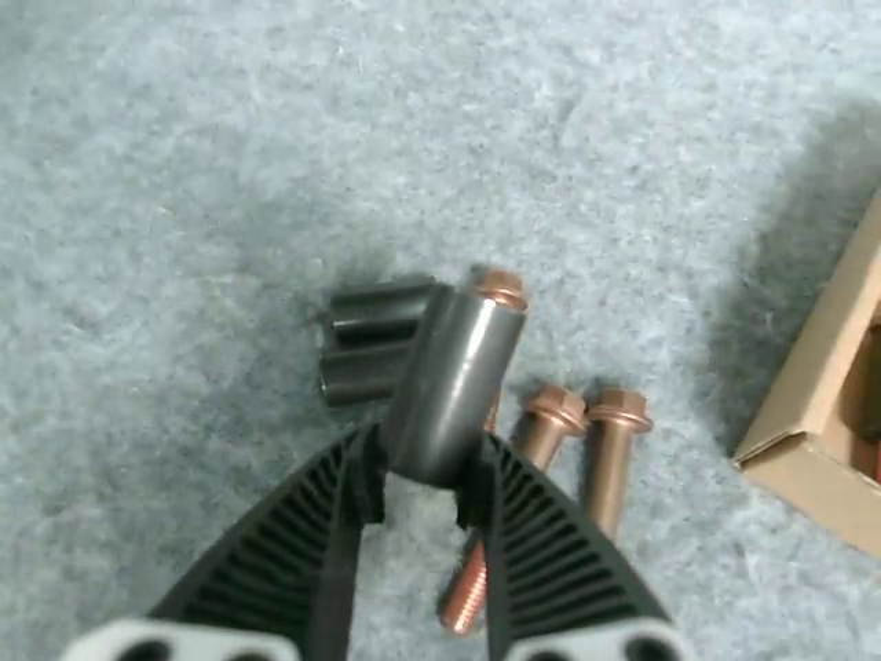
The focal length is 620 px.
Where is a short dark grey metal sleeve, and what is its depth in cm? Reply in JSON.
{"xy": [470, 333], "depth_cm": 12.0}
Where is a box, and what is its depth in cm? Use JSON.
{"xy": [803, 448], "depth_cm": 15.3}
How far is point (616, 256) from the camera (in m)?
0.217
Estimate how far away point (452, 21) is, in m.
0.265
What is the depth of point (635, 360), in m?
0.201
